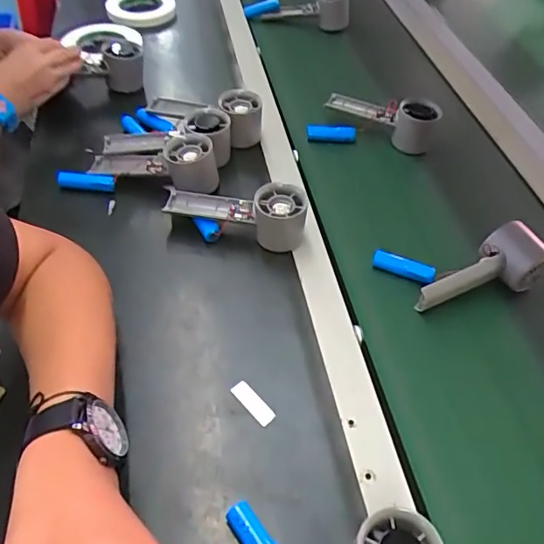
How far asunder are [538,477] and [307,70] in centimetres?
74.8

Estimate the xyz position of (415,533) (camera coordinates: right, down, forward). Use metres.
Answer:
(0.097, 0.175, 0.345)

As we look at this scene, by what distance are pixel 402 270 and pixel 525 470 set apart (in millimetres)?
223

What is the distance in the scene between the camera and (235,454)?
1.389 feet

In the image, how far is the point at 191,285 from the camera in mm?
551

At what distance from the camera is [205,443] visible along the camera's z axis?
1.409 ft

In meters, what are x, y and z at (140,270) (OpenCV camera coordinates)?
(-0.145, -0.001, 0.565)

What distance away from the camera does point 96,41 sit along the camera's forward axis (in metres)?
0.81

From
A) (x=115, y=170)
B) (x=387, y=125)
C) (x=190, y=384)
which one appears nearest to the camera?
(x=190, y=384)

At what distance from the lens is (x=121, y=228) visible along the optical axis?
1.966 ft

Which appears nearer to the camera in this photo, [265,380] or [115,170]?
[265,380]

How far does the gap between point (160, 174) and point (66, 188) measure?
4.57 inches

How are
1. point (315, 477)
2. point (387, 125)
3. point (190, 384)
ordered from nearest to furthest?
1. point (315, 477)
2. point (190, 384)
3. point (387, 125)

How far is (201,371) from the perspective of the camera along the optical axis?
47.1cm

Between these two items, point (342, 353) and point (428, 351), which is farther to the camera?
point (428, 351)

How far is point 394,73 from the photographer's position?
1.10 m

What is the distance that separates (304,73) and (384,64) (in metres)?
0.30

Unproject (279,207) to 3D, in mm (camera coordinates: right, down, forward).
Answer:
(8, -69, 550)

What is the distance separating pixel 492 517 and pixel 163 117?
586 mm

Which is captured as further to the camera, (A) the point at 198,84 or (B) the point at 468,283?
(A) the point at 198,84

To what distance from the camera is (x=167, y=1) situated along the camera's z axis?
2.986 feet

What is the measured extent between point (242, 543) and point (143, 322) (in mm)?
228

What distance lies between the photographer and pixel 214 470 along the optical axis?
1.363 ft
